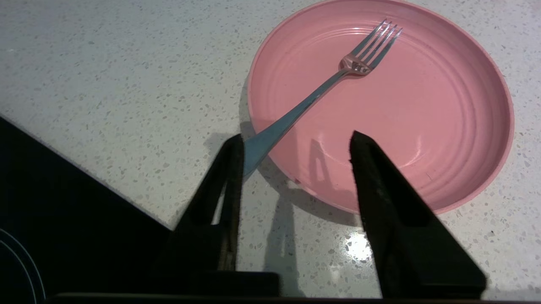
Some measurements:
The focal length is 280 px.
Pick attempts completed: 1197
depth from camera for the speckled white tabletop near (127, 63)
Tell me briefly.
It's 25.0 centimetres away.
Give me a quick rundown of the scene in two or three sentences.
A fork rests partly on a pink plate, with its handle hanging over the rim toward the gripper. The plate sits on a pale speckled surface, and two dark gripper fingers reach in from the bottom. A black area fills the lower left corner.
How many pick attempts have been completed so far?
1197 pick attempts have been completed.
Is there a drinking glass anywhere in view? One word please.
No
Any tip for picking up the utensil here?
Grip it by the handle, keeping the fingers clear of the tines.
